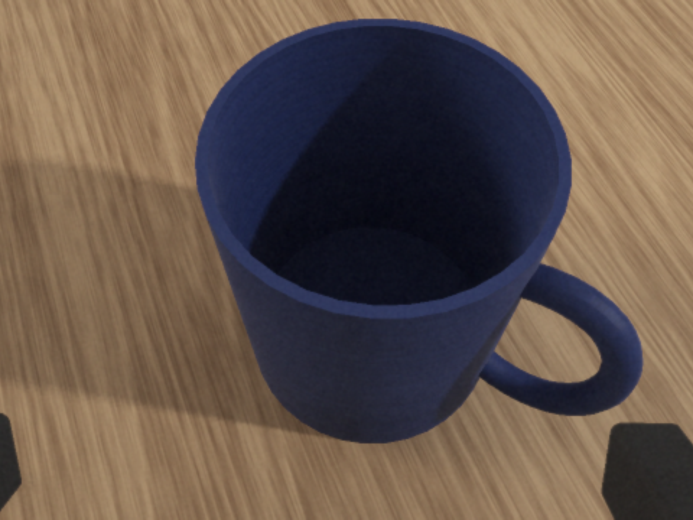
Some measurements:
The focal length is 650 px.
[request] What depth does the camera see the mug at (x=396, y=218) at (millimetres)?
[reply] 258 mm
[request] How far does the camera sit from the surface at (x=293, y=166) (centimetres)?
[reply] 21.5 cm
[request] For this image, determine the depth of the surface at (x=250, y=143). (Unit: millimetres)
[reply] 186 mm
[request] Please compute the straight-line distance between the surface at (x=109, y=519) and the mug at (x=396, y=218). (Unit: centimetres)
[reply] 14.7 cm
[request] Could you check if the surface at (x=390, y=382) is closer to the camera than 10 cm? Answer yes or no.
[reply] No
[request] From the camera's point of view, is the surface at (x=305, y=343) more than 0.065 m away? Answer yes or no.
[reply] Yes
